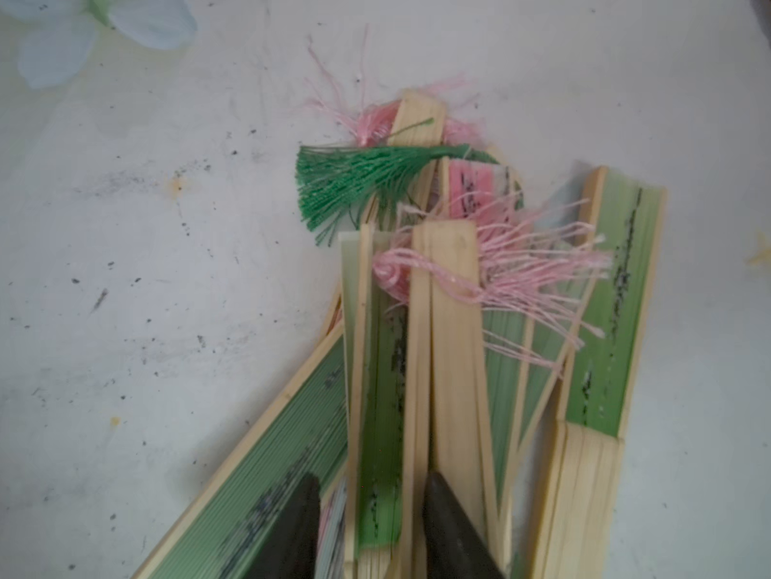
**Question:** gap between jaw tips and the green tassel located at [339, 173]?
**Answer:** roughly 12.1 cm

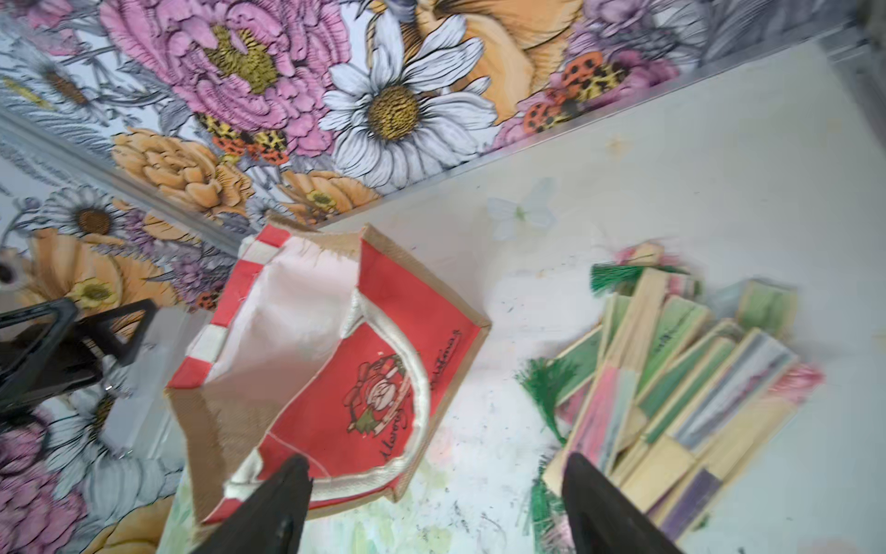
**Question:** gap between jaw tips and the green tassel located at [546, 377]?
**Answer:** roughly 29.0 cm

